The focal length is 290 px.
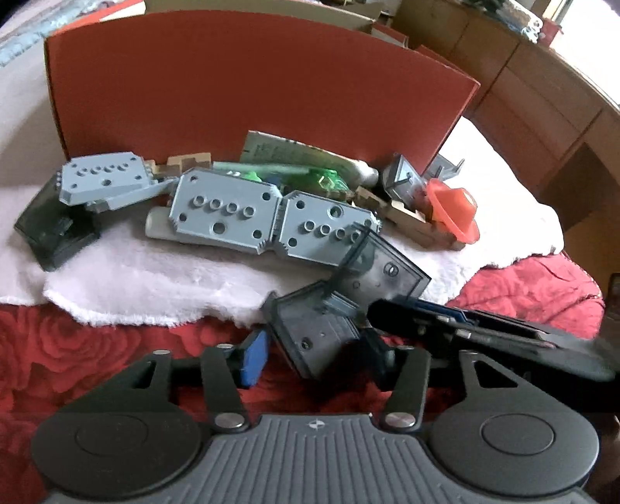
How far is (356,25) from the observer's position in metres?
0.306

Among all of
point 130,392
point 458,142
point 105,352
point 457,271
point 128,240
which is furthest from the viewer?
point 458,142

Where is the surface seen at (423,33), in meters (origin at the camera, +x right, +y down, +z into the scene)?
(0.678, -1.476, 1.302)

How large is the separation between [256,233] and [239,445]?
0.133m

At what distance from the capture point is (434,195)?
0.740 ft

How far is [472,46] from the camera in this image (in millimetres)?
1023

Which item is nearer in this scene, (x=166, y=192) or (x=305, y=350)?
(x=305, y=350)

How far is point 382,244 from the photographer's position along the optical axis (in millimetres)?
170

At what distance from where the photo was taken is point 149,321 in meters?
0.139

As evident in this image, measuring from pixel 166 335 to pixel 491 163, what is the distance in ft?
1.607

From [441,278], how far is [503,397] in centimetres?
16.3

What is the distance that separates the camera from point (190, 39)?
120 mm

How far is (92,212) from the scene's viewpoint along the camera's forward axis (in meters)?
0.151

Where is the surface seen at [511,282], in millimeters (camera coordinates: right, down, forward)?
(200, 16, 250)

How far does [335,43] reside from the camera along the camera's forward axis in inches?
5.76

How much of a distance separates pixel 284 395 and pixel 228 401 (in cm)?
8.3

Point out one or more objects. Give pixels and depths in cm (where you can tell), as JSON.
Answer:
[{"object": "orange plastic hat", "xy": [453, 211], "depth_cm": 22.4}, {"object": "white fleece", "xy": [155, 279], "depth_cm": 15.3}, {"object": "smoky transparent plastic hinged case", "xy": [329, 322]}, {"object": "red cardboard box", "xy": [252, 89], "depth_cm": 16.3}]

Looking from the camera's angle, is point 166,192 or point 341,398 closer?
point 341,398
